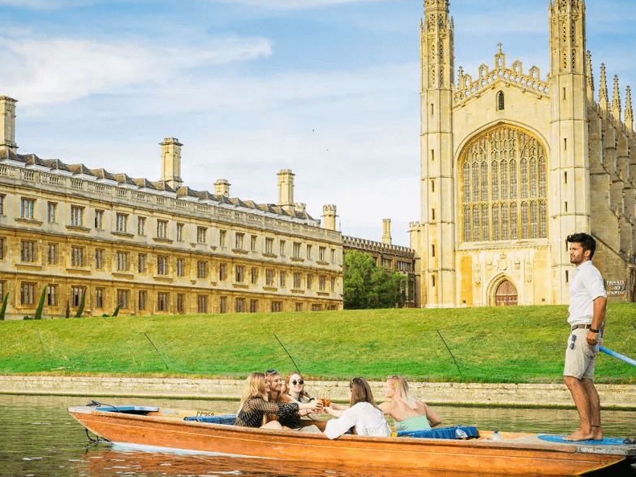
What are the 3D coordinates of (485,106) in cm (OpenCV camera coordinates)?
(1209, -954, 7195)

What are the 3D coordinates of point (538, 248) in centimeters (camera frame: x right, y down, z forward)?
(1542, 73, 6979)

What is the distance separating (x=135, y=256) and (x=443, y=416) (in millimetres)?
45427

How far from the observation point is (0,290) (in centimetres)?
5612

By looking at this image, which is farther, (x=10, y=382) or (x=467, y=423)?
(x=10, y=382)

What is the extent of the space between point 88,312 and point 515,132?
3267 centimetres

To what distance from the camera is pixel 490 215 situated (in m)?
71.9

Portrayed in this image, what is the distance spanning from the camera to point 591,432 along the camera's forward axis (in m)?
13.4

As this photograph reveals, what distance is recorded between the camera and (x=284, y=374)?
3169cm

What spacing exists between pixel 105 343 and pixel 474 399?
1764cm

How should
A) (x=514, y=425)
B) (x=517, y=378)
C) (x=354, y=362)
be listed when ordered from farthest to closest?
(x=354, y=362) > (x=517, y=378) > (x=514, y=425)

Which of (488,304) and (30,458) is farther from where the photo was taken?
(488,304)

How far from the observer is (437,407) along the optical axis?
87.3 feet

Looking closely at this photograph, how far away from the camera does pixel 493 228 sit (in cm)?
7182

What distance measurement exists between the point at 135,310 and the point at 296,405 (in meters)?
51.6

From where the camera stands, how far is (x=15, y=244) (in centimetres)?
5721

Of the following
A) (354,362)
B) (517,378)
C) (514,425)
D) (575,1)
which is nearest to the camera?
(514,425)

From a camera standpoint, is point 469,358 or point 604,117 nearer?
point 469,358

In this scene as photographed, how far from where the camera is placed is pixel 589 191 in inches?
2803

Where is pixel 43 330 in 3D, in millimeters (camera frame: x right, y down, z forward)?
(-12196, 4067, 43387)

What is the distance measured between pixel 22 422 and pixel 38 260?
38.5 metres

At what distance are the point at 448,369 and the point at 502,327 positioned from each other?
5.70 m

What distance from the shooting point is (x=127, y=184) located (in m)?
73.6
